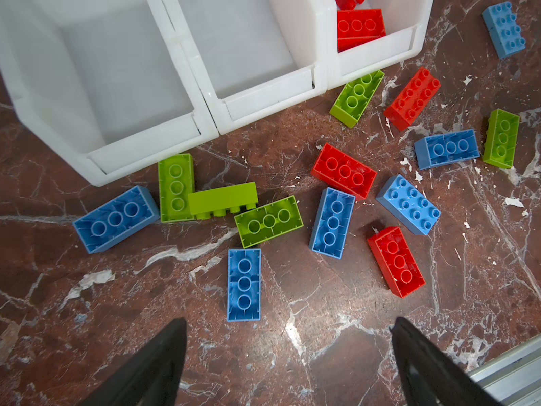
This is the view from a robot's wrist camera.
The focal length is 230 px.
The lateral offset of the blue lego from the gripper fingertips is four centimetres to the left.
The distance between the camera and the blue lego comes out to twenty-three centimetres.
